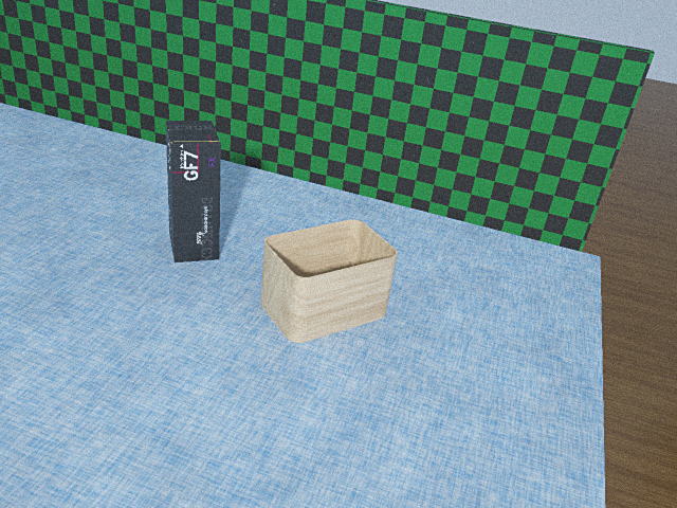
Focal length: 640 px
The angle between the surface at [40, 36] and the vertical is 0°.
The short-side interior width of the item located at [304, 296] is 3.0in.
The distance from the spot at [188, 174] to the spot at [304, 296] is 7.2in.
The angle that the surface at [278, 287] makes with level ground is 90°.
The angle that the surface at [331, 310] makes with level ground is 90°.
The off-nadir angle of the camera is 58°.
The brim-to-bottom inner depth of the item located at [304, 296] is 2.9in.
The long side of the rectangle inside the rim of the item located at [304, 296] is 4.4in.
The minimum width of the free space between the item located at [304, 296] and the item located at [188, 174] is 3.3in.
